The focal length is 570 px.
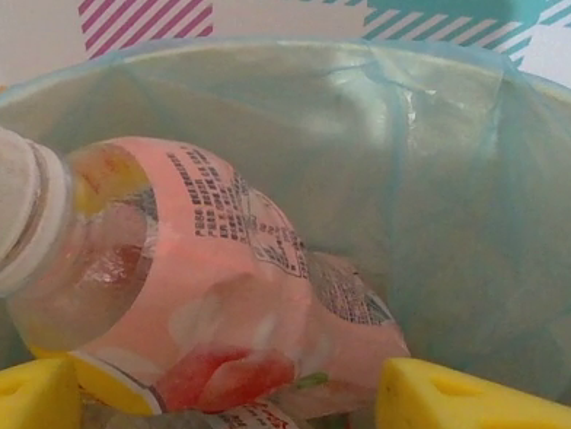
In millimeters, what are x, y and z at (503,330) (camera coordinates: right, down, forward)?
(81, 43, 227)

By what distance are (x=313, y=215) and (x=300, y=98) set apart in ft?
0.196

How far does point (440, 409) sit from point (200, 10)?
0.977ft

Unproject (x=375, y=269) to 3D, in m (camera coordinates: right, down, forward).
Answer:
(0.038, 0.023, 0.256)

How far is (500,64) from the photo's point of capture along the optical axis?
0.189 metres

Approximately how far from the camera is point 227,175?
0.140 metres

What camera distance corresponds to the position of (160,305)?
0.375ft

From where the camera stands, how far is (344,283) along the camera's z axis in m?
0.206

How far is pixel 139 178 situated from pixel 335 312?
0.085 m

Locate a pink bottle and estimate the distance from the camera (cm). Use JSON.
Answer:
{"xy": [200, 276], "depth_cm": 11.9}

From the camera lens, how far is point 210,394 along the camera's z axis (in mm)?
135

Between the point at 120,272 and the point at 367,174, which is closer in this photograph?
the point at 120,272

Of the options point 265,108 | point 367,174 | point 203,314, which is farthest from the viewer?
point 367,174

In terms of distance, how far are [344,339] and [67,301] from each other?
10.0 centimetres

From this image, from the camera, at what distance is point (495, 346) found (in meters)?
0.232

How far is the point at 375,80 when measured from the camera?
20.0 cm

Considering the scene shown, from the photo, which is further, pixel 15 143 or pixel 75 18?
pixel 75 18

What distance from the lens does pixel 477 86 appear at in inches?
7.52
